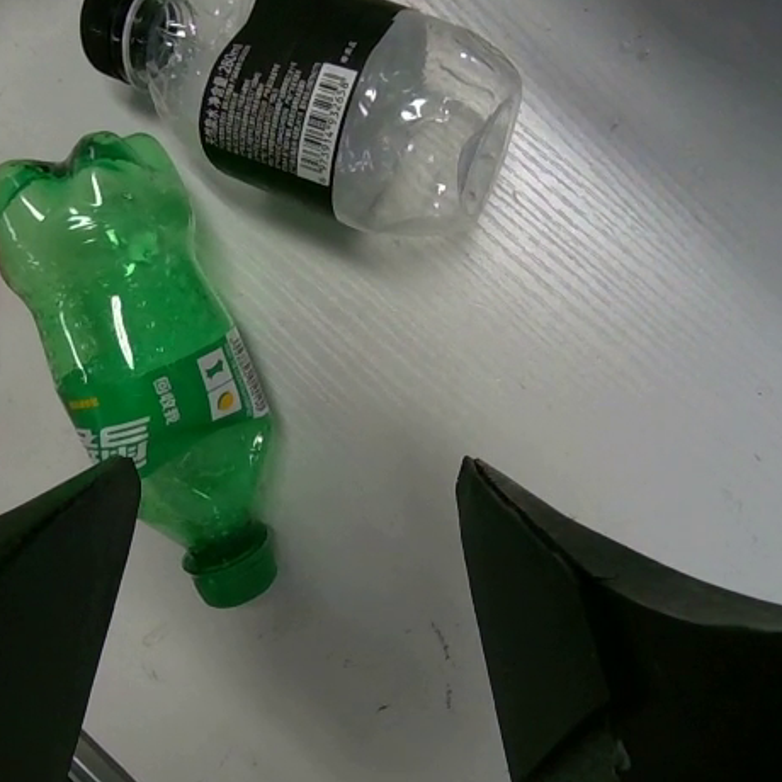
How about the green bottle near <160, 390>, does it exceed 1 in across? (yes/no) Yes.
How long do you think the green bottle near <160, 390> is? Tell me briefly. Roughly 6.0 in.
What's the straight distance from the black-labelled bottle near <322, 92> over to the green bottle near <160, 390>? Tell me briefly. About 3.7 in, straight-line.
which is nearer, the green bottle near <160, 390> or the black-labelled bottle near <322, 92>
Tell me briefly. The black-labelled bottle, it seems.
